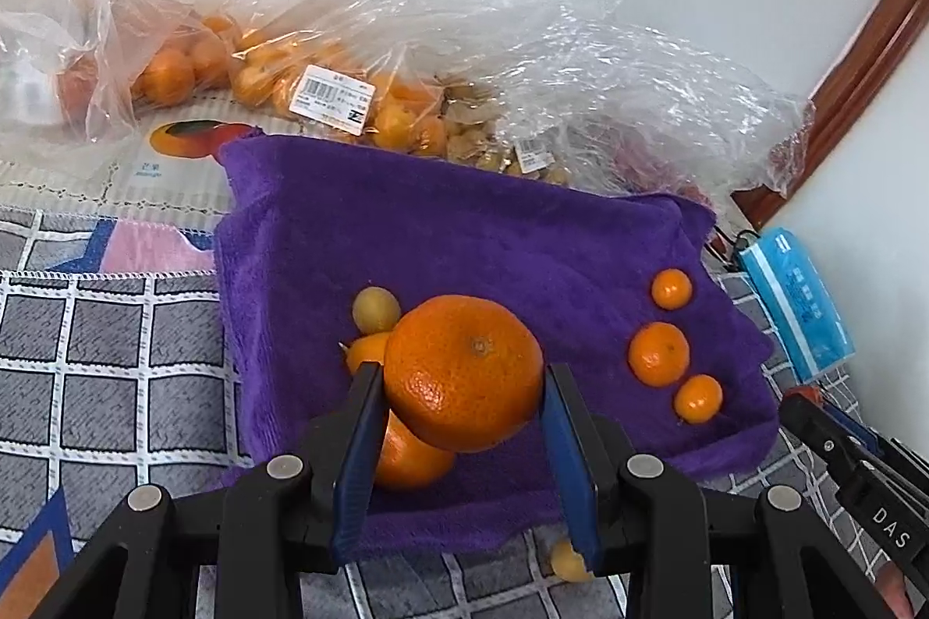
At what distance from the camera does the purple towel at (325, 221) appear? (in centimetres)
24.7 centimetres

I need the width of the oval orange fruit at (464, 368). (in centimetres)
3.7 centimetres

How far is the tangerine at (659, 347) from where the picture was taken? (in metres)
0.278 metres

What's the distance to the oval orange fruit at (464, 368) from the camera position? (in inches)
4.2 inches

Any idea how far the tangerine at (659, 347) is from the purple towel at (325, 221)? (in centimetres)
21.2 centimetres

